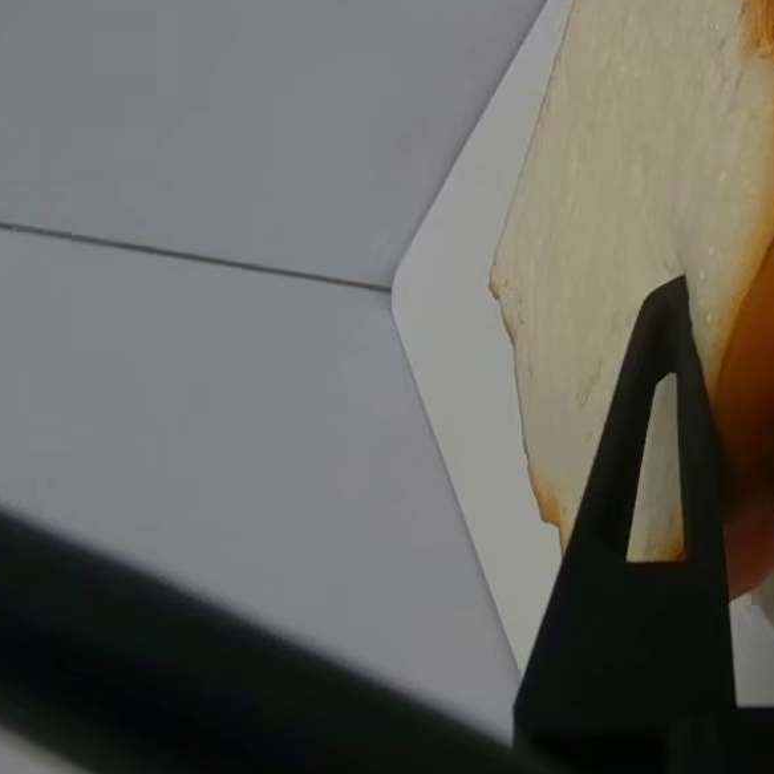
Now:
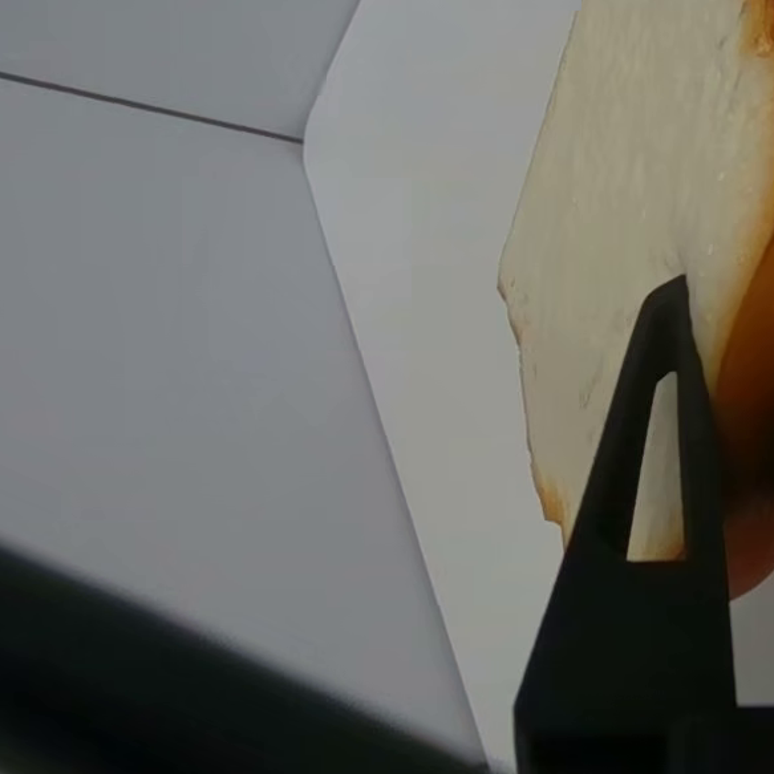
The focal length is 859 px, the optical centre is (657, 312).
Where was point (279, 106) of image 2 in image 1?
[366, 260]
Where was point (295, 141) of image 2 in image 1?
[383, 290]
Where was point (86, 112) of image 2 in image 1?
[209, 277]
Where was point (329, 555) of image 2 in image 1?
[448, 701]
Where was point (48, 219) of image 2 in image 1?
[186, 385]
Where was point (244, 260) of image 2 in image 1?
[352, 412]
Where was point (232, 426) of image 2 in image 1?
[355, 578]
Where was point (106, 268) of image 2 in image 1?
[238, 429]
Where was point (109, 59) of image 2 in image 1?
[231, 229]
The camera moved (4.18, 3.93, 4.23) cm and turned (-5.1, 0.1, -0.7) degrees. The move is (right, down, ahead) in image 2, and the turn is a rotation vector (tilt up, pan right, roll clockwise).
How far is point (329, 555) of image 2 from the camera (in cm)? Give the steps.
Same point in image 1: (448, 701)
Lens distortion: small
With the camera's turn undone = (448, 701) rotated by (5.1, -0.1, 0.7) degrees = (450, 610)
Parallax in x = 450 - 329 = 121 px
Pixels from centre = 450 - 657 = -207 px
Depth = (focal length * move right - pixels from centre * move ahead) / parallax = (859 * 4.18 - (-207) * 4.23) / 121 = (3590.62 - (-875.61)) / 121 = 4466.23 / 121 = 36.9 cm
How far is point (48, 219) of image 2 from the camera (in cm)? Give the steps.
Same point in image 1: (186, 385)
Lens distortion: too large to triangulate
Estimated depth: about 39.7 cm
